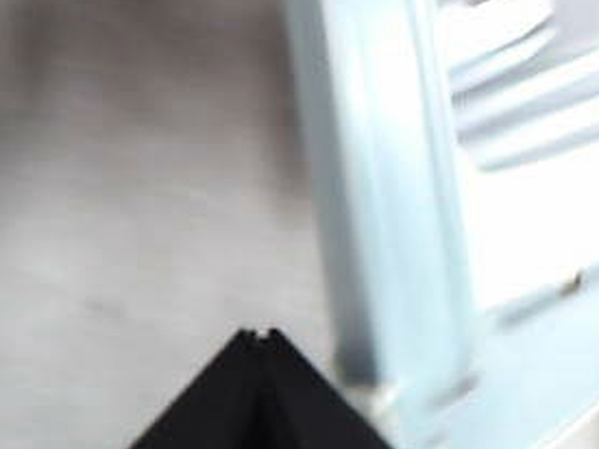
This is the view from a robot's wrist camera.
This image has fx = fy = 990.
distance from camera to point (35,9): 16.2 centimeters.
sensor-to-point (484,101) distance: 27.9 centimeters.
distance camera to point (38,395): 17.6 centimeters.
point (105,275) depth value: 18.5 centimeters.
dist point (236,212) to point (484,101): 9.7 centimeters.
